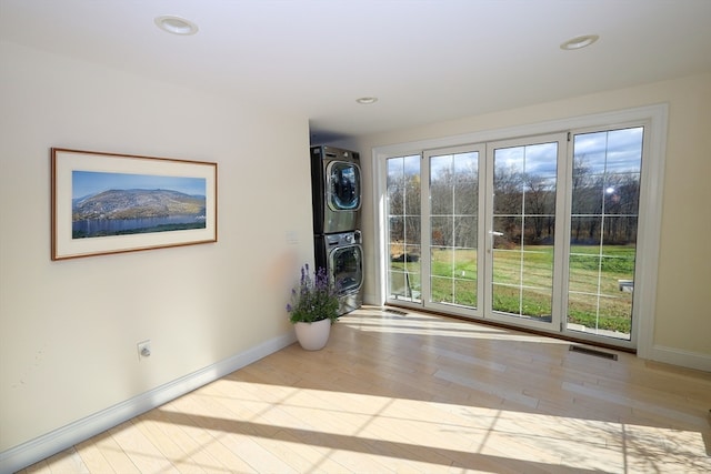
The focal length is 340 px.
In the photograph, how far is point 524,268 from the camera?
142 inches

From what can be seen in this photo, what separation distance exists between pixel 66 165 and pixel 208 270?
1.11 metres

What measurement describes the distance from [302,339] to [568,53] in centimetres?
298

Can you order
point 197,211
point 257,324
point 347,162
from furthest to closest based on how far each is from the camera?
point 347,162, point 257,324, point 197,211

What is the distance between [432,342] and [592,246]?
1.75m

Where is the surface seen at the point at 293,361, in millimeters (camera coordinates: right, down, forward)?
(-550, 1110, 3053)

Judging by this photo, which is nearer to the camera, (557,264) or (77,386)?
(77,386)

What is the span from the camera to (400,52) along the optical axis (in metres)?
2.03

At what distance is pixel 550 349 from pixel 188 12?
3.67 m

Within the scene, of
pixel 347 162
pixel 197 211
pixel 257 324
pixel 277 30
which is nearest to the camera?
pixel 277 30

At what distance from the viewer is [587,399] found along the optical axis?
2.37 metres

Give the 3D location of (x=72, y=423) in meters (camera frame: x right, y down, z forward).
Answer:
(-1.68, 1.11, 2.03)

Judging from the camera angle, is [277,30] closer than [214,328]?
Yes

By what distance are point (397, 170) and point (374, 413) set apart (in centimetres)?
298

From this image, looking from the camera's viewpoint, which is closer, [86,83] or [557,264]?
[86,83]

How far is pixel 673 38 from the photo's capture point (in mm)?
1934

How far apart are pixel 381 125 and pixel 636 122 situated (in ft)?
7.74

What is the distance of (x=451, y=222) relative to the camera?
13.3 ft

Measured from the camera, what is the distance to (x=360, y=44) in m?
1.91

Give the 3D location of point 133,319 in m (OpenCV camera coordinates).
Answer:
(-1.47, 0.54, 2.27)

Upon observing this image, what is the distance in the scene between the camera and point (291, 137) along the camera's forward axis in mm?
3375

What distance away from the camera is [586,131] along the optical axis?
313cm

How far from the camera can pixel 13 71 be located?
1.78 meters
